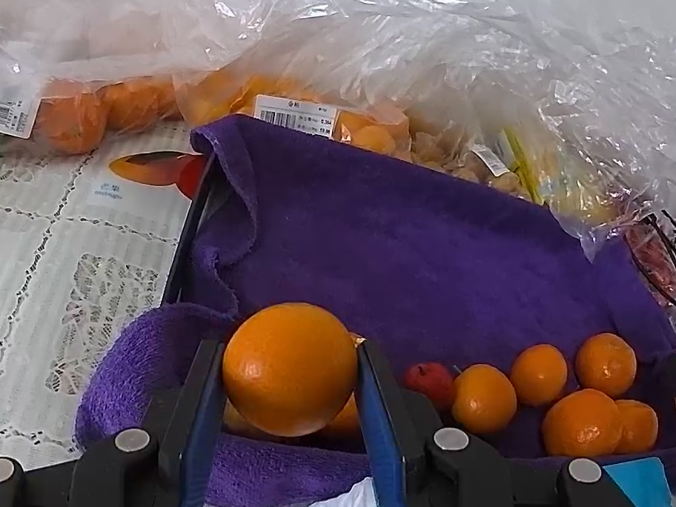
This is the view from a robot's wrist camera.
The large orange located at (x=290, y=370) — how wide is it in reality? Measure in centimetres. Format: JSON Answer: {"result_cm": 3.2}
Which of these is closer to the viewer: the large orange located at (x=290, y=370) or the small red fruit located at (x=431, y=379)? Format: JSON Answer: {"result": "large orange"}
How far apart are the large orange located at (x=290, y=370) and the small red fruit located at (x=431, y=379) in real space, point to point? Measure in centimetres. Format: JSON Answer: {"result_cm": 11.1}
